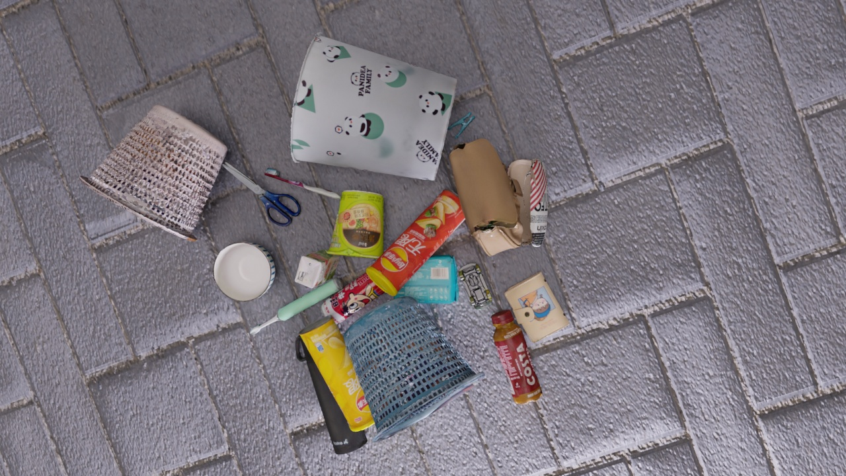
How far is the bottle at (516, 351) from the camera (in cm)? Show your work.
Opposite edges: (499, 311), (530, 401)
Actual span across the view ≈ 18.2 cm
Span in pixels = √((530 - 499)² + (401 - 311)²) = 95 px
Focal length ≈ 610 px
Depth = focal length · actual span / span in pixels = 610 · 18.2 / 95 = 116.9 cm
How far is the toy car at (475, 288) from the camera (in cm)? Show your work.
Opposite edges: (466, 264), (484, 306)
Actual span across the view ≈ 8.8 cm
Span in pixels = √((484 - 466)² + (306 - 264)²) = 46 px
Depth = focal length · actual span / span in pixels = 610 · 8.8 / 46 = 116.7 cm
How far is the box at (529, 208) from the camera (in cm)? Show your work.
Opposite edges: (523, 159), (540, 246)
Actual span across the view ≈ 16.5 cm
Span in pixels = √((540 - 523)² + (246 - 159)²) = 89 px
Depth = focal length · actual span / span in pixels = 610 · 16.5 / 89 = 113.1 cm
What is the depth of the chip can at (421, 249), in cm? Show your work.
Opposite edges: (459, 199), (376, 285)
Actual span across the view ≈ 21.9 cm
Span in pixels = √((459 - 376)² + (285 - 199)²) = 120 px
Depth = focal length · actual span / span in pixels = 610 · 21.9 / 120 = 111.3 cm
